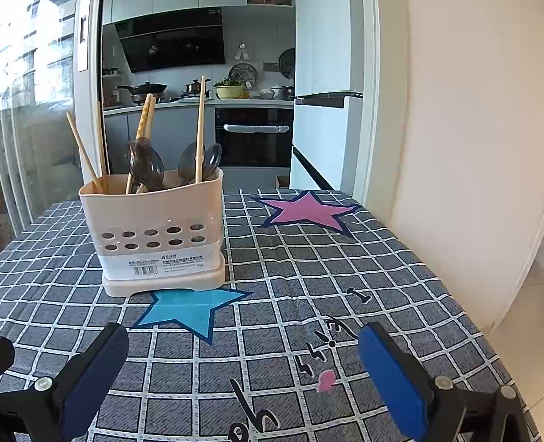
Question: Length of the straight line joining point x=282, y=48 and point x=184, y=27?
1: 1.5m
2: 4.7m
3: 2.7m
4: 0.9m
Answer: 4

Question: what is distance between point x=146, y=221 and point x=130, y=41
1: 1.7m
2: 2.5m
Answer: 2

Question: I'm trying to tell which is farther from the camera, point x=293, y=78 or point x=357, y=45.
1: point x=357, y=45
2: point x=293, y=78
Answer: 2

